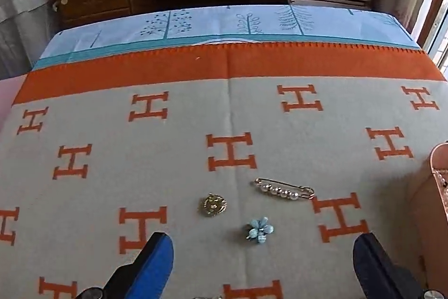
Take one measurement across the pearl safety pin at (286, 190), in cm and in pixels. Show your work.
Real span ≈ 5.6 cm
Opposite edges: (252, 184), (314, 196)
Span in the image = √((314 - 252)² + (196 - 184)²) = 63 px
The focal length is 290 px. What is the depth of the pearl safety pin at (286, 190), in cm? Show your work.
Depth = focal length · real span / span in the image = 290 · 5.6 / 63 = 25.8 cm
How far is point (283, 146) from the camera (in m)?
0.289
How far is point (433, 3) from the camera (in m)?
0.760
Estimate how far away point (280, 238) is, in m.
0.237
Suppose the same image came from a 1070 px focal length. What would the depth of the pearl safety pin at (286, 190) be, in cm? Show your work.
Depth = focal length · real span / span in the image = 1070 · 5.6 / 63 = 95.1 cm
